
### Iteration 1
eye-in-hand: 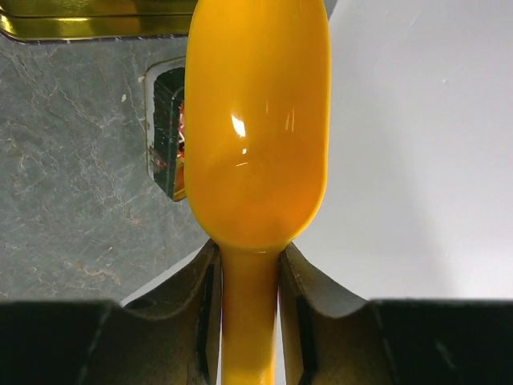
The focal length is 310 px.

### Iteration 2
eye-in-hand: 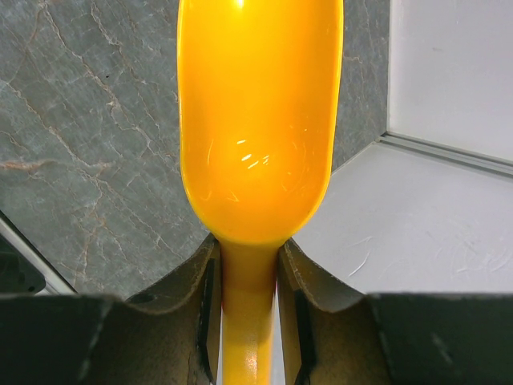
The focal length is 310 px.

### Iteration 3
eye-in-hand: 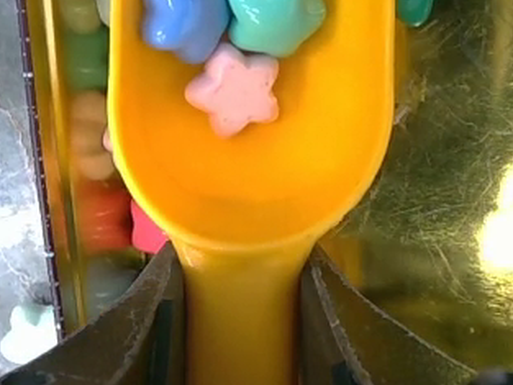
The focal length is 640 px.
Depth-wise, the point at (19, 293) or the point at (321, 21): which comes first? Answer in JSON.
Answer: {"estimate": "point at (321, 21)"}
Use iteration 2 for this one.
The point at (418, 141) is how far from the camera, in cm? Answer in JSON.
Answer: {"estimate_cm": 73.4}
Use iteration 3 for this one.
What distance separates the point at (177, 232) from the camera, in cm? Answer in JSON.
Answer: {"estimate_cm": 12.3}
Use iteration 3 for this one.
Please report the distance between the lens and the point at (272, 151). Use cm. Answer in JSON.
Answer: {"estimate_cm": 14.1}
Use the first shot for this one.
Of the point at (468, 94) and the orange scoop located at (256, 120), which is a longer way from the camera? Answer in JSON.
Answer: {"estimate": "point at (468, 94)"}
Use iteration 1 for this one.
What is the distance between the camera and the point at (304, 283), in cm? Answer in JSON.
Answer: {"estimate_cm": 8.6}
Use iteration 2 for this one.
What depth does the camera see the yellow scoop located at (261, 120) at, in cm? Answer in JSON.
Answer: {"estimate_cm": 10.6}
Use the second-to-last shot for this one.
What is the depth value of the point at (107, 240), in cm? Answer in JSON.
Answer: {"estimate_cm": 40.8}
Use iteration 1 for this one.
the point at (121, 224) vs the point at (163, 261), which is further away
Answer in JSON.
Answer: {"estimate": "point at (163, 261)"}
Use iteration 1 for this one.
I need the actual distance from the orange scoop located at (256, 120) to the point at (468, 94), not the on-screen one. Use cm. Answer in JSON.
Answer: {"estimate_cm": 46.3}
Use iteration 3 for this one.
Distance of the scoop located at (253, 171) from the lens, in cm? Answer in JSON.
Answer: {"estimate_cm": 13.9}
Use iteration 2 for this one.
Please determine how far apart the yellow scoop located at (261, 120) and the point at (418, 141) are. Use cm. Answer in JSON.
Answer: {"estimate_cm": 74.3}
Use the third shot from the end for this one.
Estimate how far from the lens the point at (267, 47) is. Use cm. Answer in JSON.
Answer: {"estimate_cm": 10.2}
